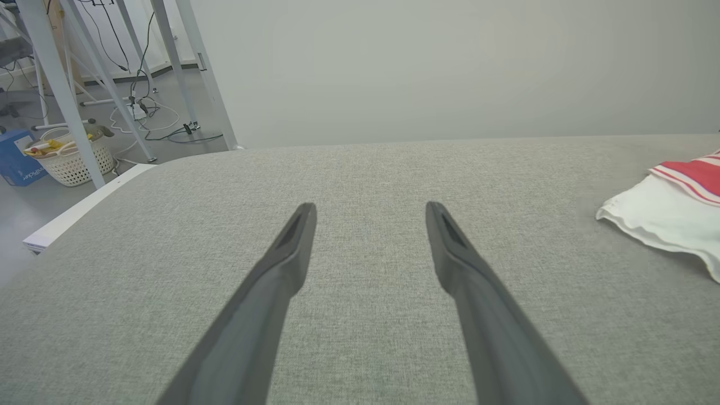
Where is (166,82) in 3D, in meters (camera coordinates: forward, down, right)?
(2.296, -0.958, -1.651)

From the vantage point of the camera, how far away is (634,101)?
53.9 centimetres

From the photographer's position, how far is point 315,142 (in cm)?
64.8

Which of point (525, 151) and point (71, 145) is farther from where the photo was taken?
point (71, 145)

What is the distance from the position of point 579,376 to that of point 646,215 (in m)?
0.17

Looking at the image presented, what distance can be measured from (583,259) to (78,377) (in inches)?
13.56

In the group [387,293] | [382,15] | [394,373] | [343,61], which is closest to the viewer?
[394,373]

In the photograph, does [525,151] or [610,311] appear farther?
[525,151]

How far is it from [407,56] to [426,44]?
39 mm

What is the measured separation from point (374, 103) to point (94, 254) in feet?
1.65

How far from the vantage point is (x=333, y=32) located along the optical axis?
1.658ft

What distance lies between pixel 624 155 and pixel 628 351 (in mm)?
279

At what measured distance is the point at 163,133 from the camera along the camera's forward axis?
1410mm

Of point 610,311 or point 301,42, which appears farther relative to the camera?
point 301,42

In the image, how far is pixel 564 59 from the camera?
0.50m

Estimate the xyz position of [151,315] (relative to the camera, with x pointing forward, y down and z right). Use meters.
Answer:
(0.185, 0.085, -0.145)

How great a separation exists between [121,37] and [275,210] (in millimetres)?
2676

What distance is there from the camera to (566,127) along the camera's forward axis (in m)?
0.58

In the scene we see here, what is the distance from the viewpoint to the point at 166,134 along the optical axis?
1.38 m

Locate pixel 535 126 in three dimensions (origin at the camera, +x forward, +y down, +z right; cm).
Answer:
(58.8, -14.6, 38.3)

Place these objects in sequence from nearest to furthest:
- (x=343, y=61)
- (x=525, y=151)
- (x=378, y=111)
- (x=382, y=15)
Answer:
(x=525, y=151), (x=382, y=15), (x=343, y=61), (x=378, y=111)

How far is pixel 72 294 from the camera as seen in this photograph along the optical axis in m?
0.21

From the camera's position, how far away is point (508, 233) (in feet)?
0.72
